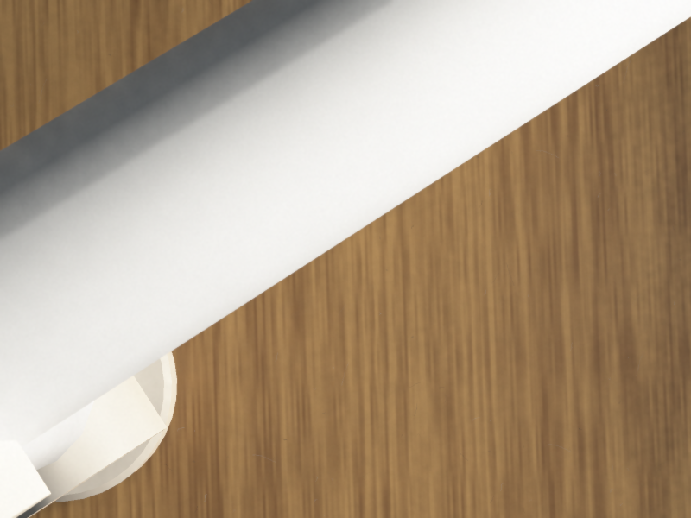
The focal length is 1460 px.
[request] Where along the depth axis is the point at (270, 159), counting from the camera?
[reply] 0.415 metres
[request] Where along the depth axis is the point at (302, 57), counting from the camera?
[reply] 0.419 metres
[request] Where along the depth axis is the point at (159, 156), counting from the camera?
[reply] 0.409 metres
[request] Where along the depth axis is the point at (560, 71), counting from the camera?
[reply] 0.449 metres
[request] Where along the depth axis is the point at (13, 479), counting from the camera?
[reply] 0.407 metres
